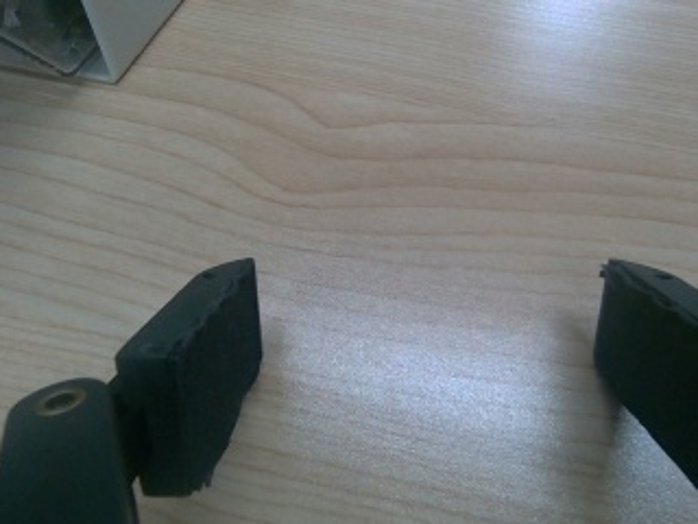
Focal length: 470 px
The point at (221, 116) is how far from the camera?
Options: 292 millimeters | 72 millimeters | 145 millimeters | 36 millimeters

145 millimeters

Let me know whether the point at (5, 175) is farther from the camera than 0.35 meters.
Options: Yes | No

No

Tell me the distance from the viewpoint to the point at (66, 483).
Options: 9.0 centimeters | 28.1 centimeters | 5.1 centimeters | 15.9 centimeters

5.1 centimeters

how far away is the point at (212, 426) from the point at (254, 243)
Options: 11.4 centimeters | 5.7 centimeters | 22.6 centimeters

5.7 centimeters

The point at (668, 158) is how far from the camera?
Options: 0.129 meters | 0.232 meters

0.129 meters

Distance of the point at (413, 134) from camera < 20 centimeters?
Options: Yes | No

Yes

